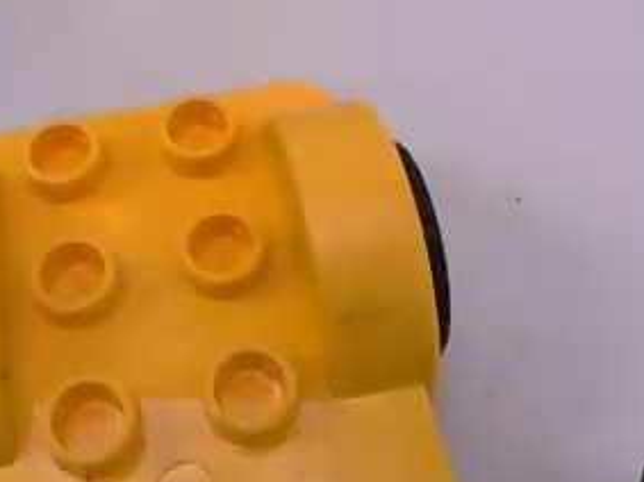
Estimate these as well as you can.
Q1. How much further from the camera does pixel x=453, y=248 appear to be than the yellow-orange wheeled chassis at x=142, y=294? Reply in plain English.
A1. Along the optical axis, pixel x=453, y=248 is offset behind the yellow-orange wheeled chassis at x=142, y=294 by 0.033 meters.

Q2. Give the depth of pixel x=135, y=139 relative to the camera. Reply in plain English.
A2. Looking through the camera, pixel x=135, y=139 is about 0.100 meters away.

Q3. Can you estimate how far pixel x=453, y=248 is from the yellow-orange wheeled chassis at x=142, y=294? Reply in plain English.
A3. The real-world distance between the yellow-orange wheeled chassis at x=142, y=294 and pixel x=453, y=248 is approximately 0.049 meters.

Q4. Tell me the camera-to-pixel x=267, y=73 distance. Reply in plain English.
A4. Along the camera's viewing axis, pixel x=267, y=73 is 0.138 meters out.

